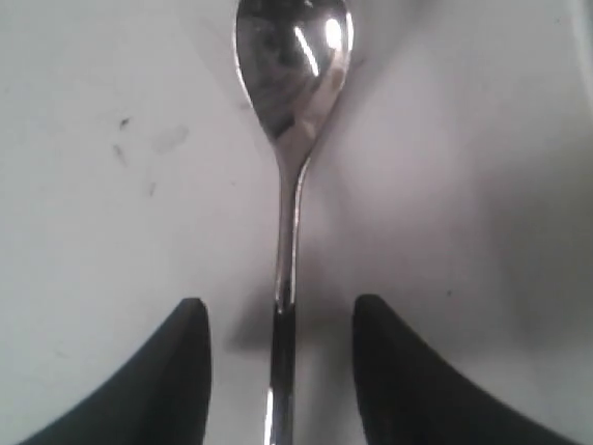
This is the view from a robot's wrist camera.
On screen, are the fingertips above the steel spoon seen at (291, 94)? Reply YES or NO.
NO

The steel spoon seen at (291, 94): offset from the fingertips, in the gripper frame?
2 millimeters right, 60 millimeters up, 31 millimeters forward

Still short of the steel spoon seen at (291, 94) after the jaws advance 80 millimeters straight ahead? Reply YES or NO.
NO

